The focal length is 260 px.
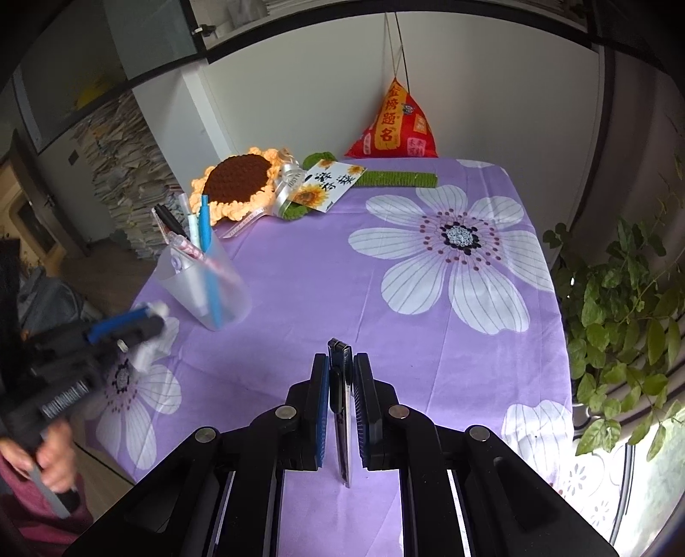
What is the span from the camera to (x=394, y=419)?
0.077 m

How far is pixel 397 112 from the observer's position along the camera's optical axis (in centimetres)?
42.8

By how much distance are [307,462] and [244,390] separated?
0.579ft

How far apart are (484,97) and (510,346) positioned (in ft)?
1.892

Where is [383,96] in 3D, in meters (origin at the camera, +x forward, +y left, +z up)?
(0.491, -0.102, 0.463)

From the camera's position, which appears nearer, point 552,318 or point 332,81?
point 552,318

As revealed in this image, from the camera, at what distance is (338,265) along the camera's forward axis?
0.978 feet

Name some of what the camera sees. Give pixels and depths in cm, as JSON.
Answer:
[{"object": "purple flowered desk", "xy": [300, 266], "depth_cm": 30.8}, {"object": "slim dark utility knife", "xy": [341, 407], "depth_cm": 12.2}]

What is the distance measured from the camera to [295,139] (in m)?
0.634

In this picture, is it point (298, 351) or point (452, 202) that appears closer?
point (298, 351)

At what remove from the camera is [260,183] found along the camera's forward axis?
38.5 centimetres

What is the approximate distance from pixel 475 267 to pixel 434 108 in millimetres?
473

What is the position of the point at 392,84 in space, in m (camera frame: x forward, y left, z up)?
(0.423, -0.110, 0.440)

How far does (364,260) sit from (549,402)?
241 millimetres

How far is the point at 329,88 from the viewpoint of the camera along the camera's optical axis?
1.637 feet

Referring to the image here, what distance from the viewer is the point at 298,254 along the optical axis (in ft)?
1.056

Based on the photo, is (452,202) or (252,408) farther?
(452,202)

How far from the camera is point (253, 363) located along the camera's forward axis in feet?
0.790
